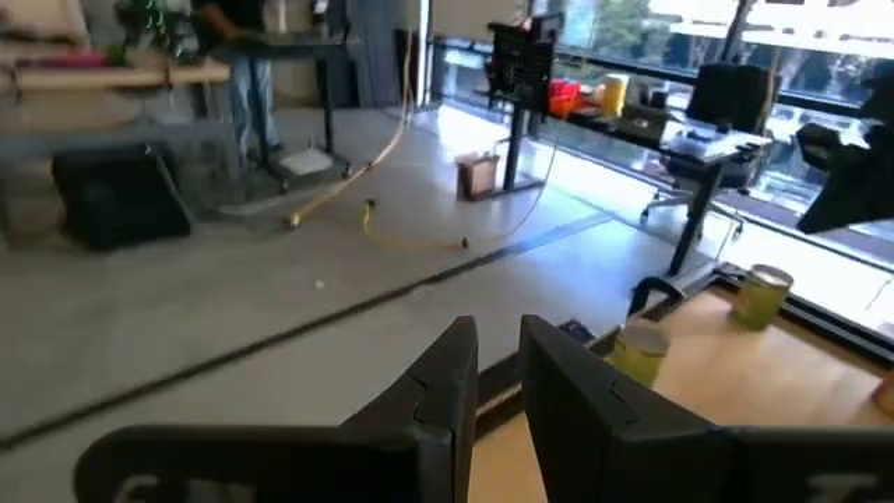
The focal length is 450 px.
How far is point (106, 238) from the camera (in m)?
2.23
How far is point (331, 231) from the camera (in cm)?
265.7
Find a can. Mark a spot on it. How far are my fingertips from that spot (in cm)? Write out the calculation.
Where the fingertips would meet: pixel (492, 335), depth: about 11.0 cm
Can: pixel (768, 281), depth: about 76.2 cm
Forward = object depth - fingertip depth = 76.2 - 11.0 = 65.2 cm
Right of the fingertips: about 53.1 cm
Down from the fingertips: about 2.4 cm
Total distance = sqrt(forward^2 + right^2 + down^2) = sqrt(65.2^2 + 53.1^2 + 2.4^2) = 84.1 cm
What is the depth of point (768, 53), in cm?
293.3
